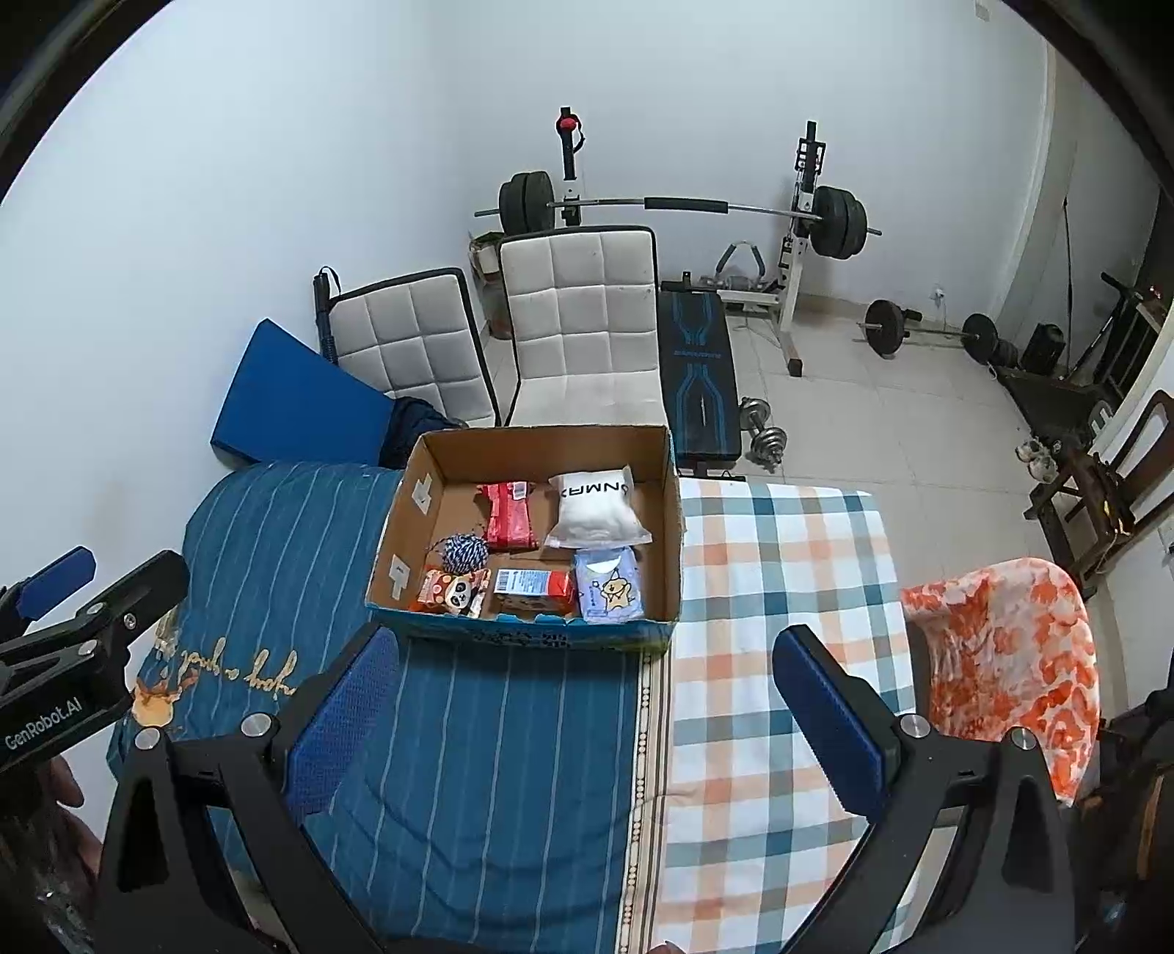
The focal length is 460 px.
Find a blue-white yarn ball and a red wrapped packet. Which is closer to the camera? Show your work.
Blue-white yarn ball: at (463, 551), depth ≈ 52.4 cm
Red wrapped packet: at (508, 516), depth ≈ 57.8 cm
Depths: 52.4 < 57.8
Answer: blue-white yarn ball
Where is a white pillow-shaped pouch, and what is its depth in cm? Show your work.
Pixel: (597, 514)
Endpoints: (591, 472), (599, 549)
Span in the image = √((599 - 591)² + (549 - 472)²) = 77 px
Real span ≈ 9.7 cm
Depth = focal length × real span / span in the image = 460 × 9.7 / 77 = 57.9 cm
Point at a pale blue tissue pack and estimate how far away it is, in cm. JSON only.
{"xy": [609, 585], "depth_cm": 50.9}
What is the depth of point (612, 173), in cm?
160.9
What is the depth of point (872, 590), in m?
0.499
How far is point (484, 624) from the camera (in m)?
0.435
